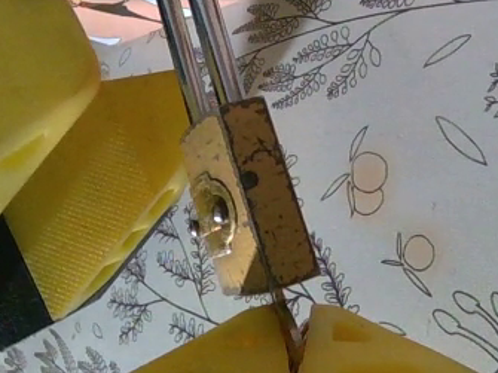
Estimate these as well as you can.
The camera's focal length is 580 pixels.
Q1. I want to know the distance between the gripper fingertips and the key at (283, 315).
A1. 0.012 metres in a straight line.

